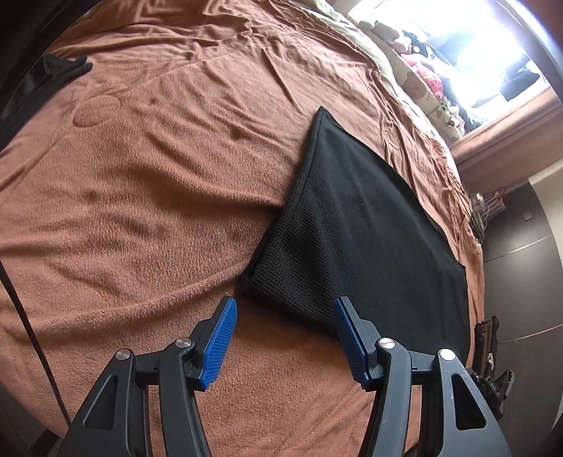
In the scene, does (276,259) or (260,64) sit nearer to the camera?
(276,259)

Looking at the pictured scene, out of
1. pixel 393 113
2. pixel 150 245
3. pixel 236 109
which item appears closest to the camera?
pixel 150 245

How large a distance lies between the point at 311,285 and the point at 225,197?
0.325 ft

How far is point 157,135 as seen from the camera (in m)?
0.15

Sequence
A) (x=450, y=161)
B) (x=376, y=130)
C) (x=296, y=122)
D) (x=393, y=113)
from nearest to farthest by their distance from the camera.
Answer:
(x=296, y=122) → (x=376, y=130) → (x=393, y=113) → (x=450, y=161)

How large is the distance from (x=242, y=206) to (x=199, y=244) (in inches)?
1.82

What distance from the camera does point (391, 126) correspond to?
1.508ft

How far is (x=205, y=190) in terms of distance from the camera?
152mm

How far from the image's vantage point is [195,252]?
0.14 meters

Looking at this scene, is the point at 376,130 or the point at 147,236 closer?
the point at 147,236

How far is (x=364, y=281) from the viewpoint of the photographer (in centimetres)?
21.6

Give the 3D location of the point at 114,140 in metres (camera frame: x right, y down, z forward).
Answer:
(-0.145, -0.089, 0.128)

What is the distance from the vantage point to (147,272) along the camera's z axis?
0.12 m

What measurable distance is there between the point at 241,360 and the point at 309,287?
8.0 centimetres

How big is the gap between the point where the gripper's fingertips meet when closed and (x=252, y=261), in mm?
42

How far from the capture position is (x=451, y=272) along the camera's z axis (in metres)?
0.37

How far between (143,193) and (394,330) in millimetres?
293

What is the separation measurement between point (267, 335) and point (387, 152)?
0.44 metres

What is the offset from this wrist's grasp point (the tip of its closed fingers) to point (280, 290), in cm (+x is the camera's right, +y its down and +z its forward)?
(-0.1, -0.1, 2.4)

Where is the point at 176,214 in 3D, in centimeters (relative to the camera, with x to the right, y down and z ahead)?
(-7.8, -2.1, 14.5)

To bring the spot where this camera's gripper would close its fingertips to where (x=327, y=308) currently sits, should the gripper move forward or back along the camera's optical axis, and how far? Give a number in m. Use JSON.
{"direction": "forward", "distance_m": 0.043}

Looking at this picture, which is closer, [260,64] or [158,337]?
[158,337]

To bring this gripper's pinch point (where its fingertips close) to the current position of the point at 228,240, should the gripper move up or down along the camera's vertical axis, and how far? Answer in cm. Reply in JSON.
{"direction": "up", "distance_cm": 3.7}

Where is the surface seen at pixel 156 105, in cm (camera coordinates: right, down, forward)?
(-12.8, -14.1, 15.9)

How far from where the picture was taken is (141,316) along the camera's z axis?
0.10m

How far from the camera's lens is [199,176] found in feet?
0.53

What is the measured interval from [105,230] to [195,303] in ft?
0.27
